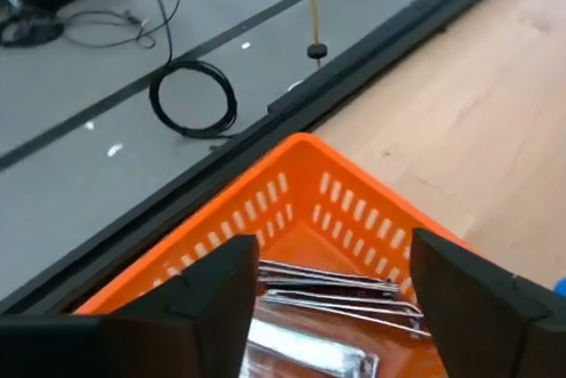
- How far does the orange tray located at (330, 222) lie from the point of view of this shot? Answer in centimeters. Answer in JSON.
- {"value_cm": 19.1}
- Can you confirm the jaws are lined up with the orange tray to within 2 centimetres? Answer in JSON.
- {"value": false}
